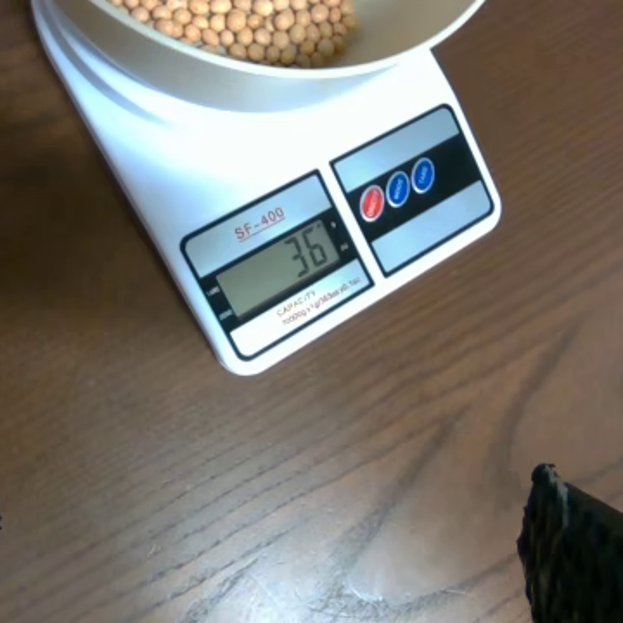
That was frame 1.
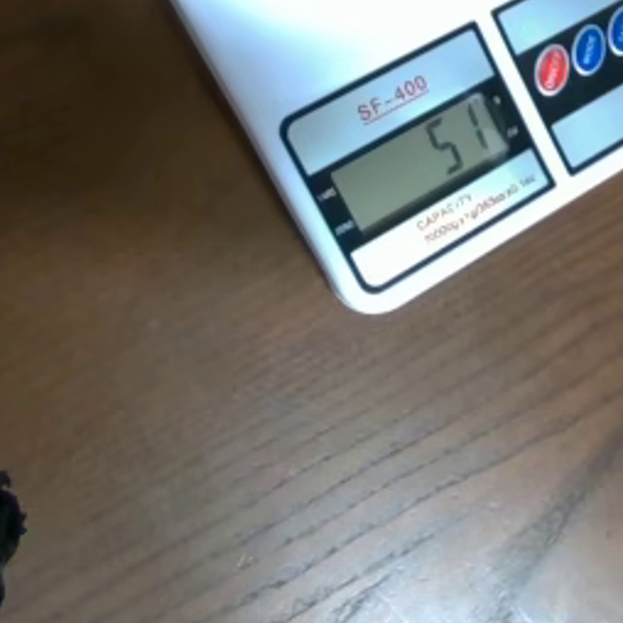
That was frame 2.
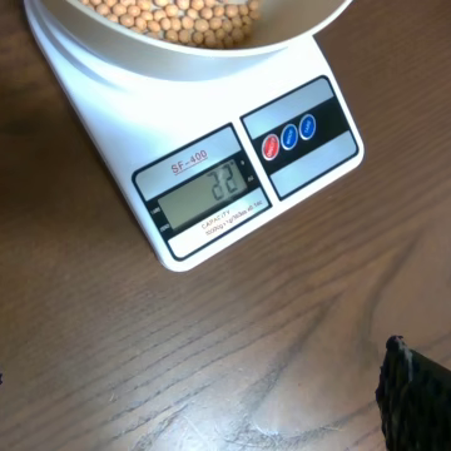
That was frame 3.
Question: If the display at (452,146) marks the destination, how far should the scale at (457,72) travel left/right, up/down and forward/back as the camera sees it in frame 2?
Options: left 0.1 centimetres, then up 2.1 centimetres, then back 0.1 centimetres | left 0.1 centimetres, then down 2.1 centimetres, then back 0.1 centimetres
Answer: left 0.1 centimetres, then down 2.1 centimetres, then back 0.1 centimetres

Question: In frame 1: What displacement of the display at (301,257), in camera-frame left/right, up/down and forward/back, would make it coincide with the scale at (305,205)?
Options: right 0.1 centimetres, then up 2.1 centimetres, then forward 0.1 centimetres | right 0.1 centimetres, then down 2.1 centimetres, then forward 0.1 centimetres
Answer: right 0.1 centimetres, then up 2.1 centimetres, then forward 0.1 centimetres

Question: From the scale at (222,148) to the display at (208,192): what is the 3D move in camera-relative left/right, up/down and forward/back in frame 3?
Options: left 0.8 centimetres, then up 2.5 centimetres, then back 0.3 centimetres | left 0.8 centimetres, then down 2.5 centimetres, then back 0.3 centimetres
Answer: left 0.8 centimetres, then down 2.5 centimetres, then back 0.3 centimetres

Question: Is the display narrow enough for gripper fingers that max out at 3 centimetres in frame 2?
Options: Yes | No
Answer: Yes

